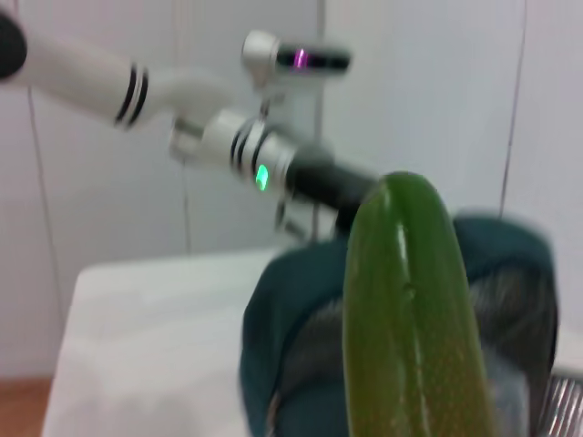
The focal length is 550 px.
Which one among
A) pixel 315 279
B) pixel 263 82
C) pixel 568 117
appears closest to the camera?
pixel 315 279

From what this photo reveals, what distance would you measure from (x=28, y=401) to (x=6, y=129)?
766 millimetres

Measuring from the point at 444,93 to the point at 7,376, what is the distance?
56.88 inches

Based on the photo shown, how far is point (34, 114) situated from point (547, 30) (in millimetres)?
1175

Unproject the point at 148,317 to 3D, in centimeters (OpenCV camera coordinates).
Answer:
(-18.2, 11.8, 67.8)

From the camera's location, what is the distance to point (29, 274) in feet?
4.86

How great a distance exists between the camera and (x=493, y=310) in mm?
353

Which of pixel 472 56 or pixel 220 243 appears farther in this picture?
pixel 220 243

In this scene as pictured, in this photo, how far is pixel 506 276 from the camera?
1.169ft

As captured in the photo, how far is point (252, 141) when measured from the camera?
482mm

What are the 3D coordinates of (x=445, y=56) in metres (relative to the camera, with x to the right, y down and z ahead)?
(0.222, -0.246, 0.832)

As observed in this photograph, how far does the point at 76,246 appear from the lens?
147.7cm

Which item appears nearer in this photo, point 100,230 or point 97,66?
point 97,66

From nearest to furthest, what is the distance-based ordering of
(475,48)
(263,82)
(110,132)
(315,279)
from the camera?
(315,279) → (263,82) → (475,48) → (110,132)

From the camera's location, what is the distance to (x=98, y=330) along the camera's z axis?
2.114 ft

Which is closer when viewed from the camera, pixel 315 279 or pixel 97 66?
pixel 315 279

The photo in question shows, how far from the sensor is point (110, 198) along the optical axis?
56.97 inches

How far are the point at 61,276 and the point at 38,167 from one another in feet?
0.99

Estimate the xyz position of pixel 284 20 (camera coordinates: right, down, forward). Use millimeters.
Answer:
(-31, -467, 1291)

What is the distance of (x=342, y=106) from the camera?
1.24m

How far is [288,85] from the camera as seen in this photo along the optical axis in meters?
0.46

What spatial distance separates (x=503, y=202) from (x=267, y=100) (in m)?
0.41

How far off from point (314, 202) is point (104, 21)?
3.208 feet
